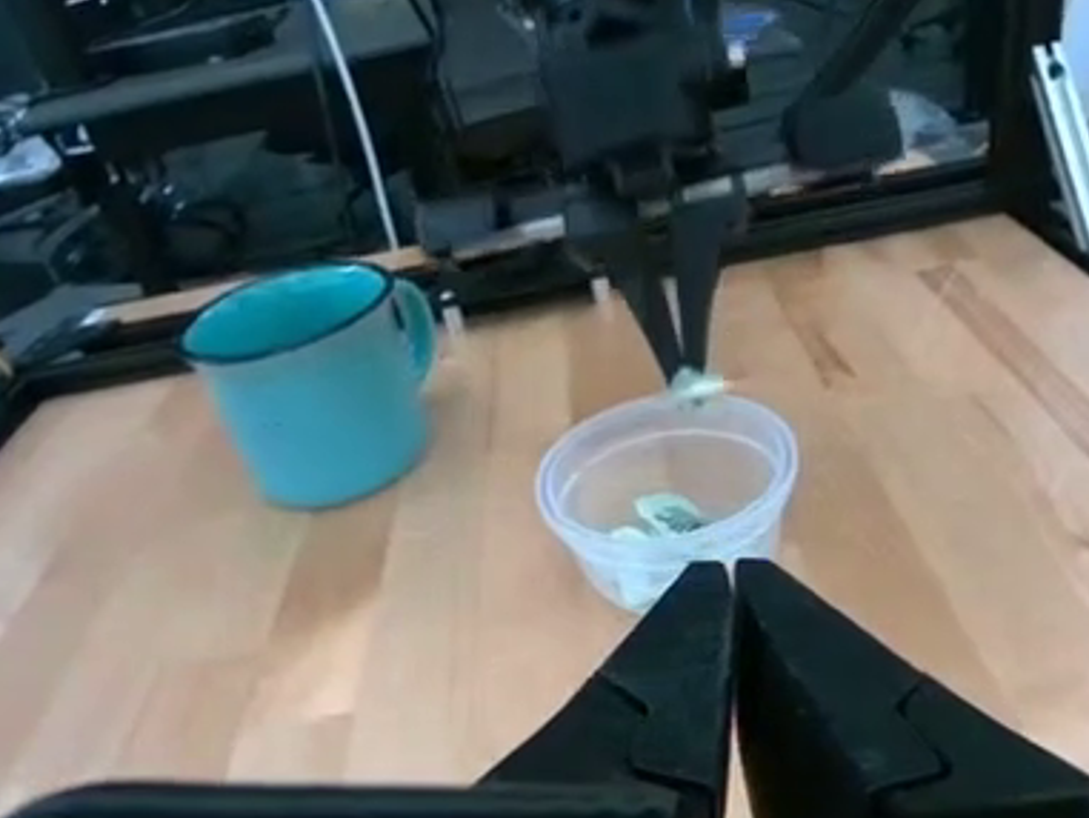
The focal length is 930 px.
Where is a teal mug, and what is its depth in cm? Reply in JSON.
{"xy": [310, 341], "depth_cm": 43.3}
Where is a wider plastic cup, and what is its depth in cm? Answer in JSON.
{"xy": [710, 453], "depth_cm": 41.5}
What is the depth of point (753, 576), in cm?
10.1
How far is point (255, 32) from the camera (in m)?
0.95
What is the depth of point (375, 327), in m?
0.46
